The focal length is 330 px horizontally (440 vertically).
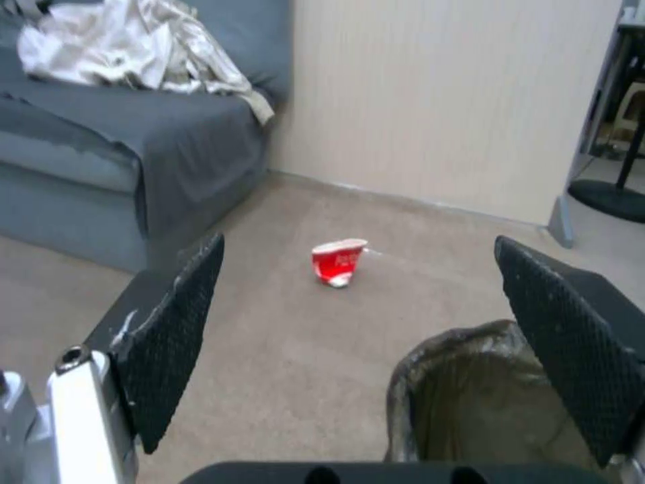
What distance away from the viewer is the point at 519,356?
0.33 m

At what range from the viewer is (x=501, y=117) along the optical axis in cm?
122.0

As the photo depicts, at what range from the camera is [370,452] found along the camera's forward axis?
0.54 m

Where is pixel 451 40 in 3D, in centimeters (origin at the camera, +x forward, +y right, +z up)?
(117.1, 45.7, 54.5)

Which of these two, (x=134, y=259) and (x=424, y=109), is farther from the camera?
(x=424, y=109)

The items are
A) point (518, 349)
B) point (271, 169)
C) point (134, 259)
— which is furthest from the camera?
point (271, 169)

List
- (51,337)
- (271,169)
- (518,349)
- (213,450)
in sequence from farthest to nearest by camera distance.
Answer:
(271,169), (51,337), (213,450), (518,349)

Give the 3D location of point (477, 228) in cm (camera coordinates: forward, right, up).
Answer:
(124.2, 58.0, 4.4)

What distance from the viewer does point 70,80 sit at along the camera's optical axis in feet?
2.86

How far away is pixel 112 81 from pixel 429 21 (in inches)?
40.42

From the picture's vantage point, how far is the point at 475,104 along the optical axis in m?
1.22

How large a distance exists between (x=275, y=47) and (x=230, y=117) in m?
0.35

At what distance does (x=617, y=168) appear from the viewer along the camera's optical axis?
7.571ft

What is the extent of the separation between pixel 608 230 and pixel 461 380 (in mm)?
1483

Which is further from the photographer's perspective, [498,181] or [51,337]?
[498,181]

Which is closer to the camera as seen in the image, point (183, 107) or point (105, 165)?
point (105, 165)

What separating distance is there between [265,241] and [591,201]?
1.59m

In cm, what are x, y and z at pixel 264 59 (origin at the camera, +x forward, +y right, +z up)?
(117.4, -21.0, 49.5)

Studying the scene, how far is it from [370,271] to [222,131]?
512mm

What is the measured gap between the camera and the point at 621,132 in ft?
10.51

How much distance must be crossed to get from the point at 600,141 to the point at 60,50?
12.656ft

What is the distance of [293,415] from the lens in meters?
0.56

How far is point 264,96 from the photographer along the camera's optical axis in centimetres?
118.5
